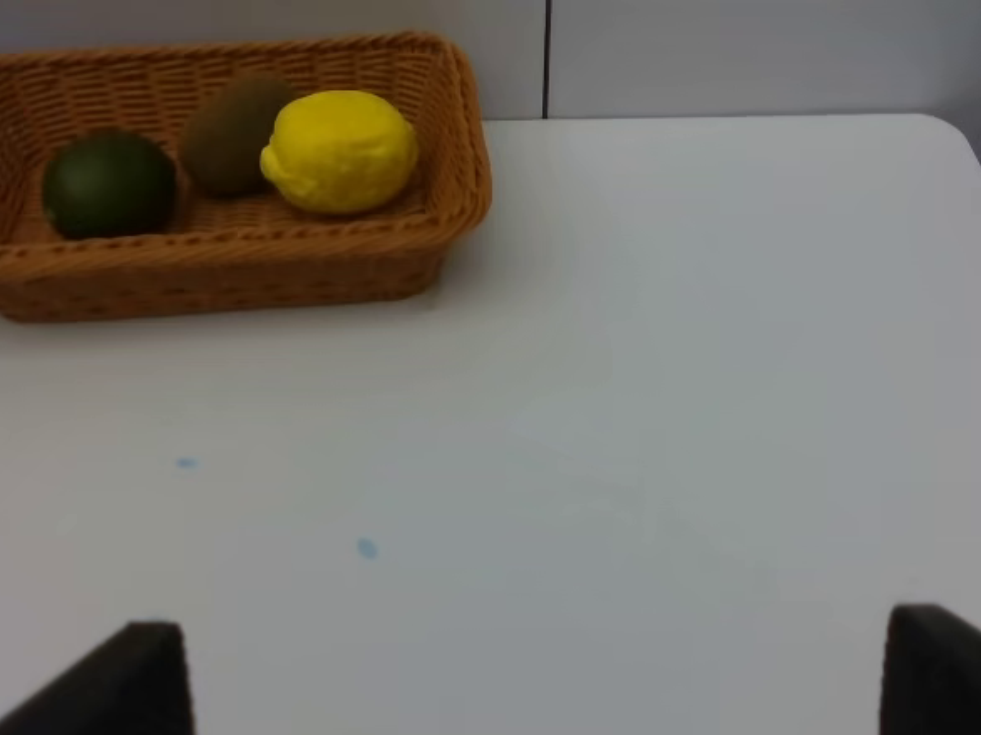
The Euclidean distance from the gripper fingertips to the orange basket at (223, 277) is 16.8 inches.
